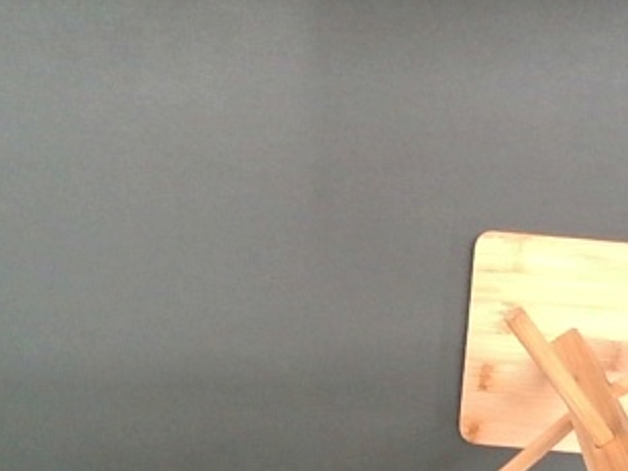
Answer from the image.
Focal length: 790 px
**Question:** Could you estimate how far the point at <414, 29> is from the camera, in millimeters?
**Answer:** The distance between the lens and the point at <414, 29> is 572 mm.

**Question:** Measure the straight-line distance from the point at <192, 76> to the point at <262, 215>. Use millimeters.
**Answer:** The estimated distance from the point at <262, 215> to the point at <192, 76> is 112 mm.

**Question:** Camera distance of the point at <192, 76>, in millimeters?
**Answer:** From the viewpoint of this photo, the point at <192, 76> is 606 mm away.

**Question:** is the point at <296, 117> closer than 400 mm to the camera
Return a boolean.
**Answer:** false

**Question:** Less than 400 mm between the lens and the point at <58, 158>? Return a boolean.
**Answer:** false

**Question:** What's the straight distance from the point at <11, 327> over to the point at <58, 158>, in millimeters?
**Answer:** The real-world distance between the point at <11, 327> and the point at <58, 158> is approximately 137 mm.

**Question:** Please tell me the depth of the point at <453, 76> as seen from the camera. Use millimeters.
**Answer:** Measured from the camera, the point at <453, 76> is 569 mm away.

